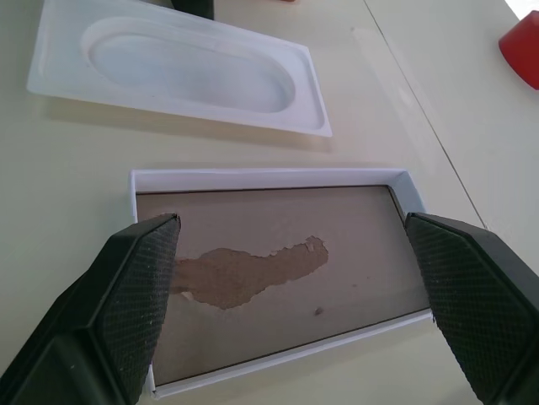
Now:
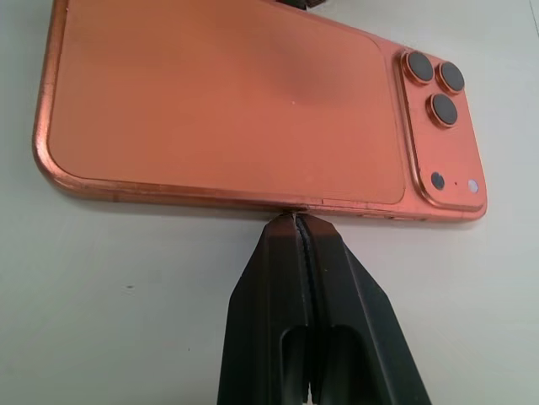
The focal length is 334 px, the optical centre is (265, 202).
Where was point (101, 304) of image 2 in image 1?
[127, 26]
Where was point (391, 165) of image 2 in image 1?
out of view
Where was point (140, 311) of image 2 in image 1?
[142, 28]
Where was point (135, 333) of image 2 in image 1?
[142, 34]
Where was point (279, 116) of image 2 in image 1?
out of view
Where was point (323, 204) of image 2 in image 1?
out of view
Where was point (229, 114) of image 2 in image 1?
out of view
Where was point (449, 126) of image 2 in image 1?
out of view
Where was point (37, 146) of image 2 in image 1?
out of view
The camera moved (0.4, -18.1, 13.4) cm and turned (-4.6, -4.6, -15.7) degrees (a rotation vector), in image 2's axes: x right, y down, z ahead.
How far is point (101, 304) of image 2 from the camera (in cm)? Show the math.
Match in image 1: (127, 26)
Lens distortion: small
Without the rotation = (127, 26) rotated by (4.6, 4.6, 15.7) degrees = (208, -33)
Parallax in y = -33 − 304 = -337 px
Pixels from centre = -33 − 202 = -235 px
Depth = (focal length × move down − pixels from centre × move ahead) ÷ parallax = (334 × (-18.1) − (-235) × 13.4) ÷ (-337) = (-6045.4 − (-3149)) ÷ (-337) = -2896.4 ÷ (-337) = 8.6 cm
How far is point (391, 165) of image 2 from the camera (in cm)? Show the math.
Match in image 1: out of view, so can't triangulate
Depth ≈ 11.4 cm
